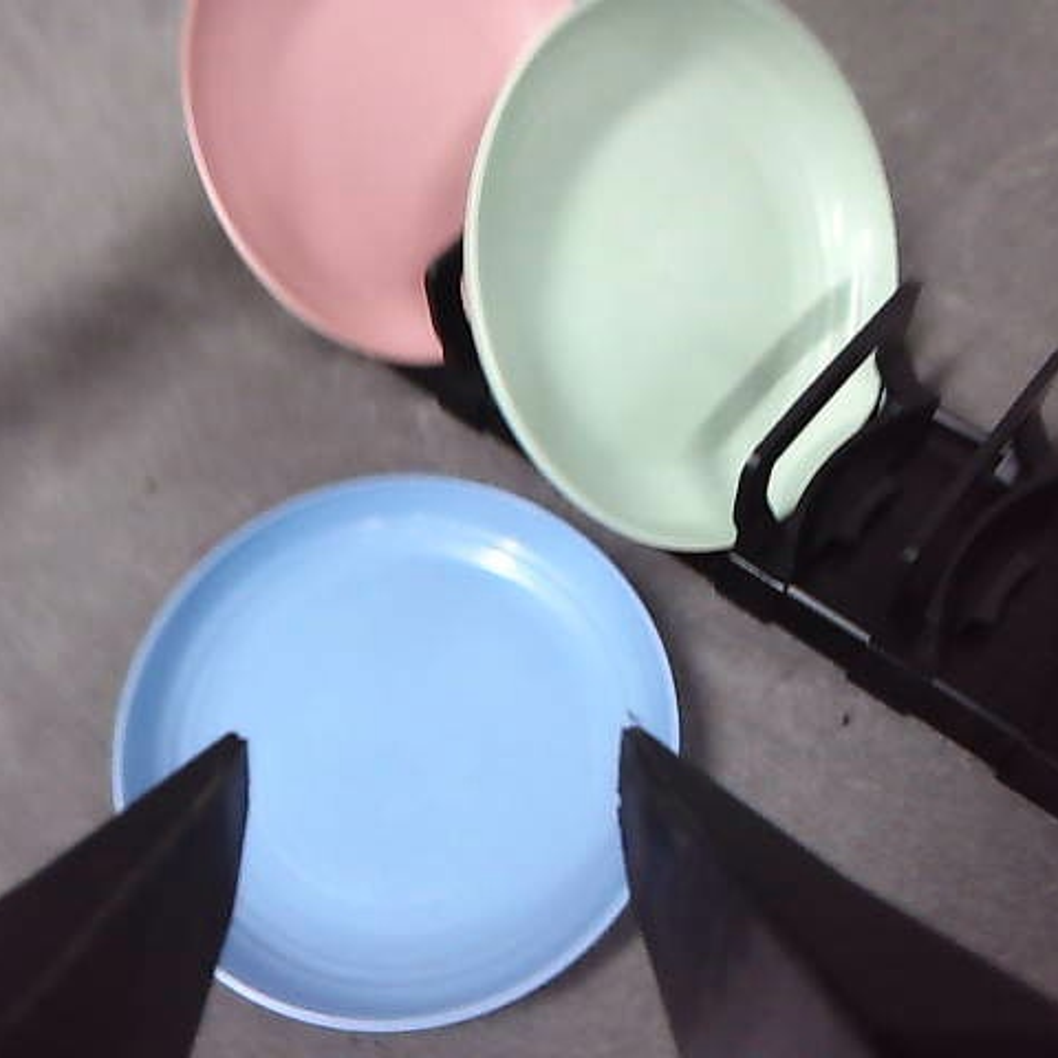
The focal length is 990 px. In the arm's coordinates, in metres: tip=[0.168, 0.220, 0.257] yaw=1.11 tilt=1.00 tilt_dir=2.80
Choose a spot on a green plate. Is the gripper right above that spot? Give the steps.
Green plate: at (675, 265)
Going straight down, the gripper lands at: (556, 1056)
Offset right in the picture ≈ 0.068 m
Offset up in the picture ≈ 0.257 m
Picture right, in the arm's axes = (cos(yaw), sin(yaw)) = (cos(1.11), sin(1.11)) = (0.445, 0.896)
Picture up, in the arm's axes = (-sin(yaw), cos(yaw)) = (-0.896, 0.445)
Move = offset right * picture right + offset up * picture up = 0.068 * (0.445, 0.896) + 0.257 * (-0.896, 0.445) = (-0.200, 0.175) m
Goal = tip + move = (0.168, 0.220) + (-0.200, 0.175) = (-0.032, 0.395) m
Distance to move = sqrt((-0.200)^2 + 0.175^2) = 0.266 m
Lined up (within 0.02 m)? 0.266 >= 0.02, so no
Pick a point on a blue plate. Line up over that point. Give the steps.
Blue plate: at (400, 739)
Going straight down, the gripper lands at: (556, 1056)
Offset right in the picture ≈ -0.050 m
Offset up in the picture ≈ 0.103 m
Picture right, in the arm's axes = (cos(yaw), sin(yaw)) = (cos(1.11), sin(1.11)) = (0.445, 0.896)
Picture up, in the arm's axes = (-sin(yaw), cos(yaw)) = (-0.896, 0.445)
Move = offset right * picture right + offset up * picture up = -0.050 * (0.445, 0.896) + 0.103 * (-0.896, 0.445) = (-0.115, 0.001) m
Goal = tip + move = (0.168, 0.220) + (-0.115, 0.001) = (0.053, 0.221) m
Distance to move = sqrt((-0.115)^2 + 0.001^2) = 0.115 m
Lined up before the move (within 0.02 m)? 0.115 >= 0.02, so no
